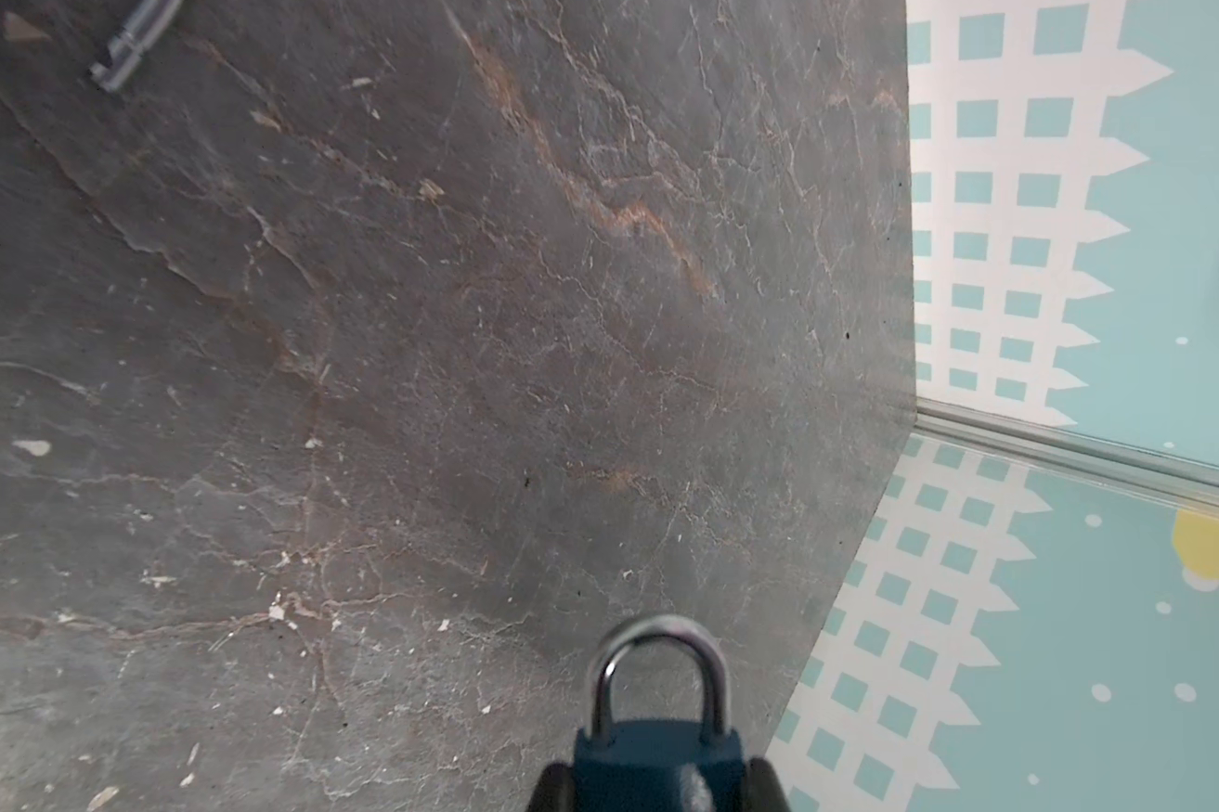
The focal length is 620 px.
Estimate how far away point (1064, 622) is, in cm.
62.4
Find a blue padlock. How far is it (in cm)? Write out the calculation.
Location: (656, 772)
Endpoints: (574, 769), (744, 769)
Span in the image = 744 - 574 = 170 px
Actual span ≈ 2.4 cm
Depth = focal length · actual span / span in the image = 620 · 2.4 / 170 = 8.8 cm
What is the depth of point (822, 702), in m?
0.659
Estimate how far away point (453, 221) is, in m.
0.198
